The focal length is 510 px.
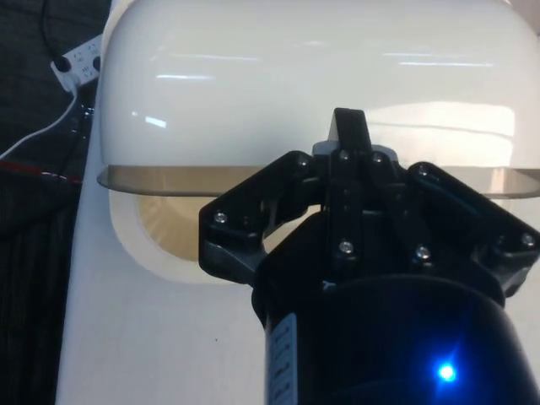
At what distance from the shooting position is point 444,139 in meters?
0.32

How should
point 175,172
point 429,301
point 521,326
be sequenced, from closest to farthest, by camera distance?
point 429,301
point 175,172
point 521,326

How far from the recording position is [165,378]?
24.77 inches

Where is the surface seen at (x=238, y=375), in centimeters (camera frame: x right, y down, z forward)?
(-4.1, 20.1, 63.0)

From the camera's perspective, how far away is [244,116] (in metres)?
0.31

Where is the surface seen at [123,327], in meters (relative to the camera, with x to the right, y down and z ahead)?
(-0.177, 0.139, 0.617)

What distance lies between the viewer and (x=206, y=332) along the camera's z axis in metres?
0.62

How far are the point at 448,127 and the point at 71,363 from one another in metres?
0.52

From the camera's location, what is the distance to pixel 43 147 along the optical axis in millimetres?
1377

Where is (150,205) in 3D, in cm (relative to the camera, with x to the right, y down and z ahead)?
(-11.5, -0.6, 48.9)

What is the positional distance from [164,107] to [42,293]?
1195 mm

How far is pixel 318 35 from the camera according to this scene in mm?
321

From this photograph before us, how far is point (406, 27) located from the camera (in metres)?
0.32

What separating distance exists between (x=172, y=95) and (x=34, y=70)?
3.923 ft

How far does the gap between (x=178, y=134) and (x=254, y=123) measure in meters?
0.05

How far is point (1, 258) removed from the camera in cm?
133.5

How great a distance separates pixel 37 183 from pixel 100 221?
3.012 feet

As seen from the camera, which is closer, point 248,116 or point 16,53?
point 248,116

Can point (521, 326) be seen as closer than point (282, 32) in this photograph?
No

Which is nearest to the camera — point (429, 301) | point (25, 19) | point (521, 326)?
point (429, 301)

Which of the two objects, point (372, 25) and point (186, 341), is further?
point (186, 341)

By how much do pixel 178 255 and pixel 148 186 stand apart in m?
0.16

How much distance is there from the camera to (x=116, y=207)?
1.443 feet
